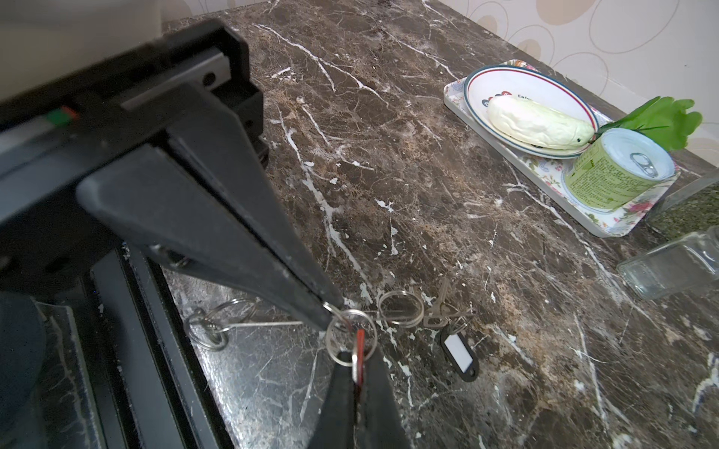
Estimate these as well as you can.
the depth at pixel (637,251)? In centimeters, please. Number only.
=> 29.7
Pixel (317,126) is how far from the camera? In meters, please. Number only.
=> 0.349
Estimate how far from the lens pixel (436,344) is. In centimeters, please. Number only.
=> 22.5
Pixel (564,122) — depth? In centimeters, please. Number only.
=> 31.7
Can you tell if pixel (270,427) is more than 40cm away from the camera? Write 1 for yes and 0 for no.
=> 0
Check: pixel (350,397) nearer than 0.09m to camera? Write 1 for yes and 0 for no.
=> 1
